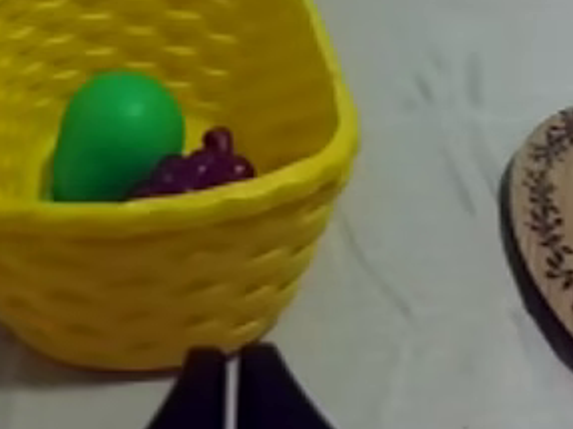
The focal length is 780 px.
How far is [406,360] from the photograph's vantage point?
1.159 feet

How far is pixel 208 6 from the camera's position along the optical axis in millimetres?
436

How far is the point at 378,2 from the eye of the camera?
2.109 ft

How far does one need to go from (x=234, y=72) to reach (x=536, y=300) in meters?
0.211

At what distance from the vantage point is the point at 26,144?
0.424 metres

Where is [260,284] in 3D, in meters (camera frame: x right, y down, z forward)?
(-0.011, 0.029, 0.320)

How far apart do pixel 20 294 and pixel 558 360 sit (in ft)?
0.802

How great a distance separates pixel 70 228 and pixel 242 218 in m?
0.062

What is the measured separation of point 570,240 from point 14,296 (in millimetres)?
282

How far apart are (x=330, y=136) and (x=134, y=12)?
176 millimetres

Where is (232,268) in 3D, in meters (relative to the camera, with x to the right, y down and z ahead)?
(-0.021, 0.021, 0.302)

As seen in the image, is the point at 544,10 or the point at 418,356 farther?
the point at 544,10

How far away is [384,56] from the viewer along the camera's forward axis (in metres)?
0.569

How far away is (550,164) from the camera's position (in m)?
0.450

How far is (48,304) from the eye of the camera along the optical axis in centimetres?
29.9

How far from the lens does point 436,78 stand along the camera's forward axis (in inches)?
21.31

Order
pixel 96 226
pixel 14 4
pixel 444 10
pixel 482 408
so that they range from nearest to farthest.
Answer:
pixel 96 226 < pixel 482 408 < pixel 14 4 < pixel 444 10

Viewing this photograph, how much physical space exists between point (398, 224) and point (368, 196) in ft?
0.095

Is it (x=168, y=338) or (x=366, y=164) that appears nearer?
(x=168, y=338)

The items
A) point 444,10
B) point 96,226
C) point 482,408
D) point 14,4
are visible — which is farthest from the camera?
point 444,10

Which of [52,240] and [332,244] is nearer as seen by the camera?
[52,240]

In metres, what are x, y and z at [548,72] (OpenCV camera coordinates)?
(0.196, -0.103, 0.547)

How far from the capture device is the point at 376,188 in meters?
0.450
